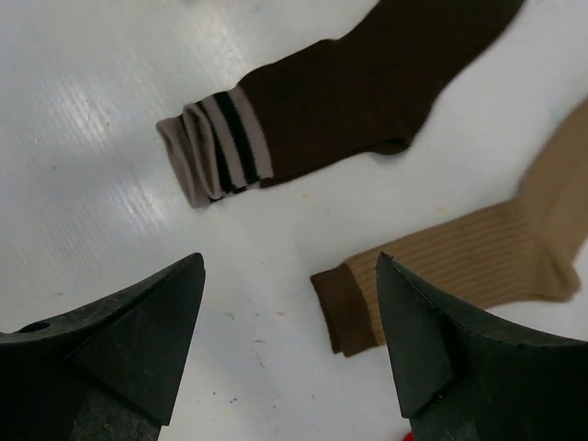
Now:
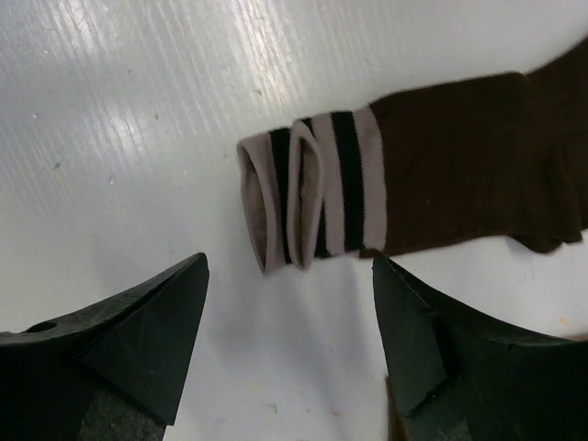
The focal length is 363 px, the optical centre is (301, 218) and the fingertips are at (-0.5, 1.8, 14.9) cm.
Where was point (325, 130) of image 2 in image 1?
[212, 106]
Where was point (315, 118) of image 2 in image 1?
[203, 100]
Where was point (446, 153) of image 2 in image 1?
[297, 102]
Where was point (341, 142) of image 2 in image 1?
[225, 112]
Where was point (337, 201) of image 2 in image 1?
[232, 150]
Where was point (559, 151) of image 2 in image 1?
[374, 82]
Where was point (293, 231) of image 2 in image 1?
[203, 176]
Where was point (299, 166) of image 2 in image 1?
[196, 132]
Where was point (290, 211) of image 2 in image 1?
[197, 160]
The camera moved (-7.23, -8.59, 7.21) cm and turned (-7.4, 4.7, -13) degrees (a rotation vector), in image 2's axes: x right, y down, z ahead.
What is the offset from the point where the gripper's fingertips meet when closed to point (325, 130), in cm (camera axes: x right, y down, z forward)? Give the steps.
Match in image 1: (212, 106)
Lens distortion: small
Corrected for the turn = (212, 106) rotated by (7.4, -4.7, 13) degrees = (210, 27)
Parallax in x = 210 - 325 = -115 px
Pixels from centre = 210 - 301 = -91 px
Depth = (focal length · move right - pixels from centre · move ahead) / parallax = (363 · (-7.23) - (-91) · 7.21) / (-115) = (-2624.49 - (-656.11)) / (-115) = -1968.38 / (-115) = 17.1 cm
Right of the camera = (x - centre x) · depth / focal length = (325 - 301) · 17.1 / 363 = 1.1 cm
Down from the camera = (y - centre y) · depth / focal length = (130 - 218) · 17.1 / 363 = -4.1 cm
From the fingertips = (right, down, depth) - fingertips = (1.1, -4.1, 17.1) - (-0.5, 1.8, 14.9) = (1.6, -5.9, 2.2) cm
Between the fingers? no
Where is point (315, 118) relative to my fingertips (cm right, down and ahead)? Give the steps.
Match in image 1: (203, 100)
Lens distortion: small
Corrected for the turn = (203, 100) rotated by (7.4, -4.7, 13) degrees = (201, 18)
Parallax in x = 201 - 315 = -114 px
Pixels from centre = 201 - 301 = -100 px
Depth = (focal length · move right - pixels from centre · move ahead) / parallax = (363 · (-7.23) - (-100) · 7.21) / (-114) = (-2624.49 - (-721)) / (-114) = -1903.49 / (-114) = 16.7 cm
Right of the camera = (x - centre x) · depth / focal length = (315 - 301) · 16.7 / 363 = 0.6 cm
Down from the camera = (y - centre y) · depth / focal length = (118 - 218) · 16.7 / 363 = -4.6 cm
From the fingertips = (right, down, depth) - fingertips = (0.6, -4.6, 16.7) - (-0.5, 1.8, 14.9) = (1.1, -6.4, 1.8) cm
Between the fingers? no
